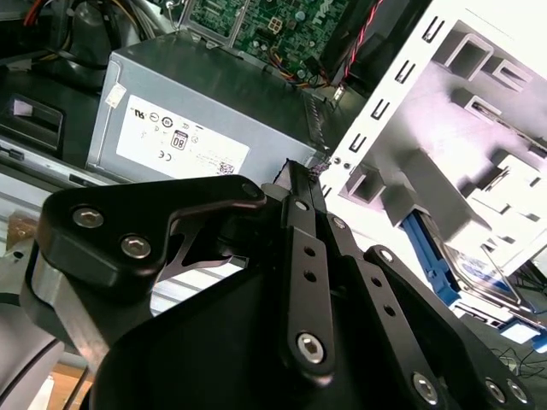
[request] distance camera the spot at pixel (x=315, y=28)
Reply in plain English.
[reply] Relative to the camera, the spot at pixel (x=315, y=28) sits at a depth of 300 mm.
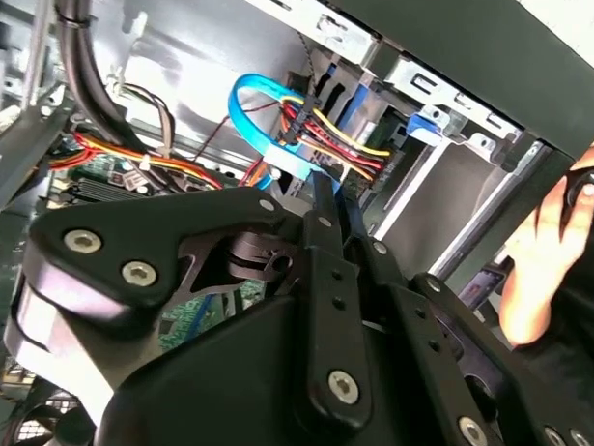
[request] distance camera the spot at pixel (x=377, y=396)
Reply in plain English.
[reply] Relative to the camera, the spot at pixel (x=377, y=396) sits at a depth of 74 mm.
